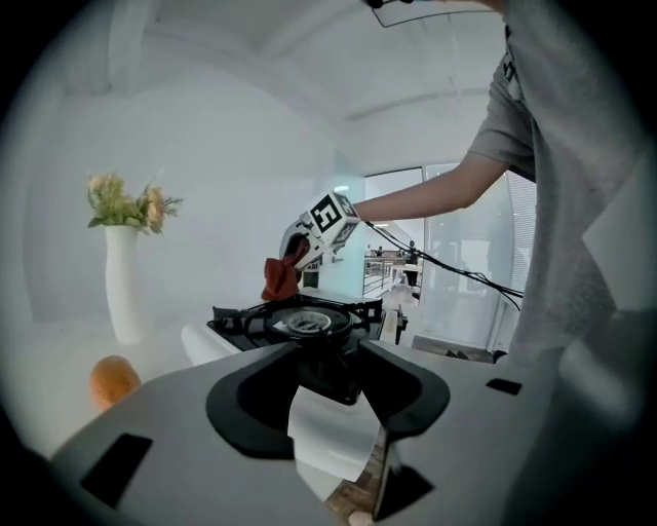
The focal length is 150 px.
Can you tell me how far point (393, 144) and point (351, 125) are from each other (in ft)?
2.666

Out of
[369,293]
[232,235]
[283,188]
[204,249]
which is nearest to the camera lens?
[204,249]

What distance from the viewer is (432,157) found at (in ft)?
5.079

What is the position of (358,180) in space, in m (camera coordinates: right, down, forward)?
(0.454, -1.216, 2.057)

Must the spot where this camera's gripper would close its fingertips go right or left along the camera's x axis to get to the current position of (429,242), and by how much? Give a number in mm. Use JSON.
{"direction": "right", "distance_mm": 1247}

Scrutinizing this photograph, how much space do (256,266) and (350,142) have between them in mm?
2157

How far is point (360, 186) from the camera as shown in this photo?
6.914 ft

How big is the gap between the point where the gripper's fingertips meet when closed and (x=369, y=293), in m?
2.991

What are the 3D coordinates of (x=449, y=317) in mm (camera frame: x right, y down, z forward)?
(1526, 673, 1596)

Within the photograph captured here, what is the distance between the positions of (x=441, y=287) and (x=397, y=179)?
1582mm

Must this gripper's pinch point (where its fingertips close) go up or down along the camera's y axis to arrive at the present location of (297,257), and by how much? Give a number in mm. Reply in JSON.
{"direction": "up", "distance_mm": 69}

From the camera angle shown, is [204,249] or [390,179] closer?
[204,249]

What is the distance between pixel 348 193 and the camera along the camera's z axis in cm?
187.9

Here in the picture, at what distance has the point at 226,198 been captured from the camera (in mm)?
854

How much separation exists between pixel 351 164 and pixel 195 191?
6.226ft

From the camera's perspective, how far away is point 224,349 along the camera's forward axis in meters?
0.147

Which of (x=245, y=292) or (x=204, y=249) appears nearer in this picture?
(x=204, y=249)

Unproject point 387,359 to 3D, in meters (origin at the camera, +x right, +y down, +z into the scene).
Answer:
(0.030, 0.047, 0.067)

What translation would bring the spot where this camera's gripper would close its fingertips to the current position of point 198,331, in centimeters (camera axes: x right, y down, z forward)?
(-18.6, 3.9, 5.8)

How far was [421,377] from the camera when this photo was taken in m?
0.047

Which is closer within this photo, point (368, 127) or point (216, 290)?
point (216, 290)

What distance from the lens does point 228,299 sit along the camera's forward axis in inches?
35.98

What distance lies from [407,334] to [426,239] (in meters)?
1.786

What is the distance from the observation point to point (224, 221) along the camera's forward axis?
862 millimetres

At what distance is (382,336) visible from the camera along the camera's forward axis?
190mm

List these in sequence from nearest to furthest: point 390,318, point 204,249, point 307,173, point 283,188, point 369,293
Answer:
point 390,318, point 204,249, point 283,188, point 307,173, point 369,293

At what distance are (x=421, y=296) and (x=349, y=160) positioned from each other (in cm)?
202.1
